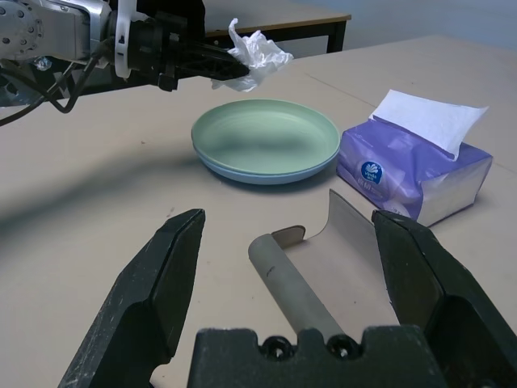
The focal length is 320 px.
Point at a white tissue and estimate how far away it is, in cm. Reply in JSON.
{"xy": [259, 52], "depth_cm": 32.8}
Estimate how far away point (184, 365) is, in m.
0.20
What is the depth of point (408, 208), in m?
0.29
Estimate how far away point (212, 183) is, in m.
0.36
